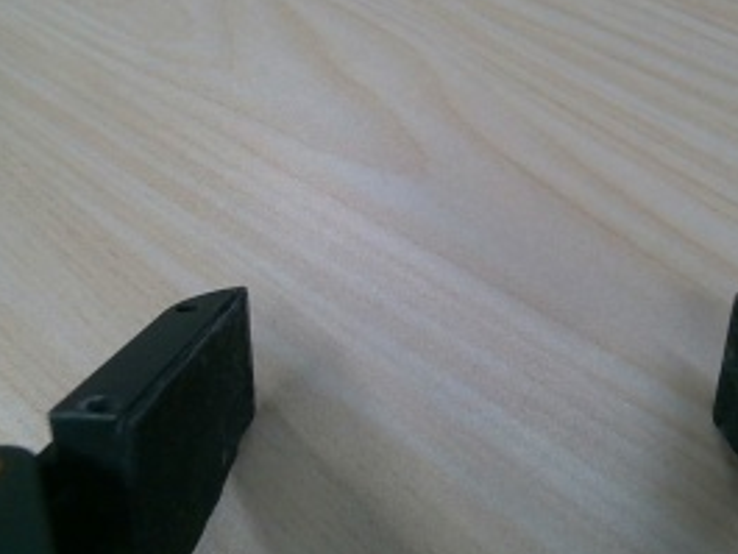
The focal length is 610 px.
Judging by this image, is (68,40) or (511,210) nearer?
(511,210)

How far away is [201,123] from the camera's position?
0.141 m

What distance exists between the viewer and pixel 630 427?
0.100m

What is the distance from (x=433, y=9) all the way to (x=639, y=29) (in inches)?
2.05

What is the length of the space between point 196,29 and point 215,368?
110 mm

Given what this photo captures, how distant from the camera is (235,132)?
5.46 inches

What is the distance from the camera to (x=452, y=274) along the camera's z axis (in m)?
0.117

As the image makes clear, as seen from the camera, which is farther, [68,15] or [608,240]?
[68,15]

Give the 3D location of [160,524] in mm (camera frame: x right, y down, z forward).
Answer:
(-22, 26, 65)

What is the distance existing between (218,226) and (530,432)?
0.073 metres

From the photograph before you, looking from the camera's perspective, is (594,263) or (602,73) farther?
(602,73)

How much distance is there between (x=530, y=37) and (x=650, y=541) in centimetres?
11.5

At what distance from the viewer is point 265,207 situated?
0.128m

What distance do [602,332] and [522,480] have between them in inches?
1.24

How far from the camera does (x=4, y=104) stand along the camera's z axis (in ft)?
0.486

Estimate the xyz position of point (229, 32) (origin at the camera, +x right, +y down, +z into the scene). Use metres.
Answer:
(-0.034, -0.061, 0.155)

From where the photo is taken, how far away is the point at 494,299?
114 mm

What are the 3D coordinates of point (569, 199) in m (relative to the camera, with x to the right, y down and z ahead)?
(0.042, -0.016, 0.123)

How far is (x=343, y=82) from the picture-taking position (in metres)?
0.144

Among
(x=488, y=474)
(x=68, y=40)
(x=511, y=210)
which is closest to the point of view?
(x=488, y=474)

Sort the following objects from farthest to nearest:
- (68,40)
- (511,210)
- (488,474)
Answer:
(68,40)
(511,210)
(488,474)

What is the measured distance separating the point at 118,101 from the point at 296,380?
8.3 centimetres

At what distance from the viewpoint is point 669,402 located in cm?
10.2
